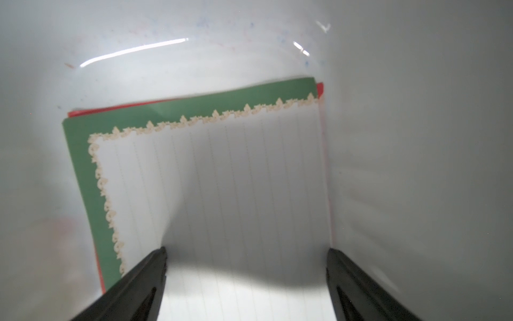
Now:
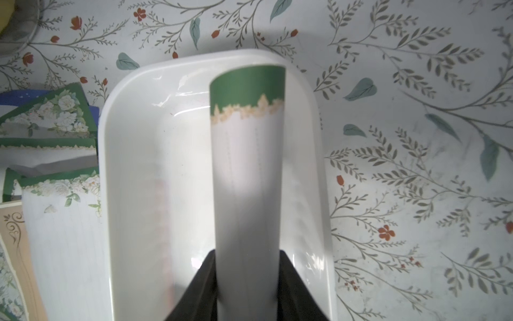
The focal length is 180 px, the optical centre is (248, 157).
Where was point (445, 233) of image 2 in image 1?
out of view
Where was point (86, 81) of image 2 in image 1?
out of view
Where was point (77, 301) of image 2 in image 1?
out of view
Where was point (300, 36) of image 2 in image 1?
out of view
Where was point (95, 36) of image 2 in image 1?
out of view
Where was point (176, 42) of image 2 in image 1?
out of view
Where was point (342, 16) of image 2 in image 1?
out of view
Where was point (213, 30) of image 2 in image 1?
out of view
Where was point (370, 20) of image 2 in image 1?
out of view
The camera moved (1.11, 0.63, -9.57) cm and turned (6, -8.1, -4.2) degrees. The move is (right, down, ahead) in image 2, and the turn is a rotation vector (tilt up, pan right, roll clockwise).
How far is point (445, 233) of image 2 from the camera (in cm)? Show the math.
In image 1: out of view, so can't triangulate
Depth by eye ≈ 17.3 cm
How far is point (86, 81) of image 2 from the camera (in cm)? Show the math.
In image 1: out of view, so can't triangulate
Depth by eye ≈ 20.9 cm
